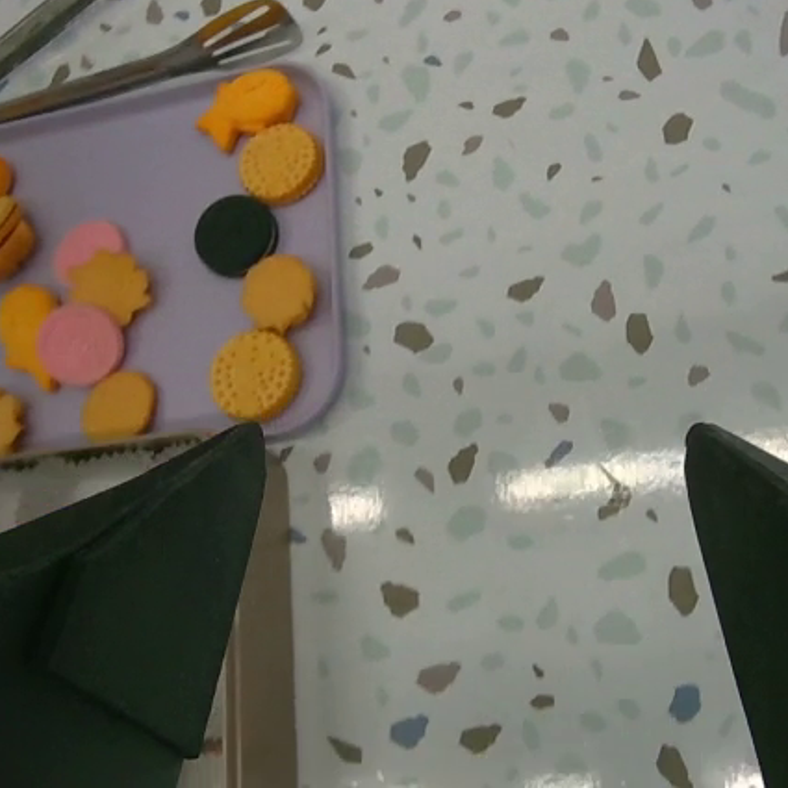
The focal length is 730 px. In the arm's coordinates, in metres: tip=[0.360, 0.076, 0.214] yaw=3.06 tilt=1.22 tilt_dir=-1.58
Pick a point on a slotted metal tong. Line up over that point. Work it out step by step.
Slotted metal tong: pixel (256, 26)
Where the gripper would land: (568, 536)
Gap right in the image ≈ -0.162 m
Gap up in the image ≈ 0.284 m
Image right, in the arm's axes = (cos(yaw), sin(yaw)) = (cos(3.06), sin(3.06)) = (-0.997, 0.082)
Image up, in the arm's axes = (-sin(yaw), cos(yaw)) = (-0.082, -0.997)
Move = gap right × image right + gap up × image up = -0.162 × (-0.997, 0.082) + 0.284 × (-0.082, -0.997) = (0.138, -0.296) m
New position = tip + move = (0.360, 0.076) + (0.138, -0.296) = (0.498, -0.220) m
Distance to move = √(0.138² + (-0.296)²) = 0.327 m
Lined up to begin with (within 0.02 m)? 0.327 ≥ 0.02, so no
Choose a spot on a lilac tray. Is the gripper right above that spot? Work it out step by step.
Lilac tray: pixel (125, 158)
Where the gripper would land: (568, 536)
Gap right in the image ≈ -0.254 m
Gap up in the image ≈ 0.224 m
Image right, in the arm's axes = (cos(yaw), sin(yaw)) = (cos(3.06), sin(3.06)) = (-0.997, 0.082)
Image up, in the arm's axes = (-sin(yaw), cos(yaw)) = (-0.082, -0.997)
Move = gap right × image right + gap up × image up = -0.254 × (-0.997, 0.082) + 0.224 × (-0.082, -0.997) = (0.235, -0.244) m
New position = tip + move = (0.360, 0.076) + (0.235, -0.244) = (0.595, -0.168) m
Distance to move = √(0.235² + (-0.244)²) = 0.339 m
Lined up (within 0.02 m)? 0.339 ≥ 0.02, so no
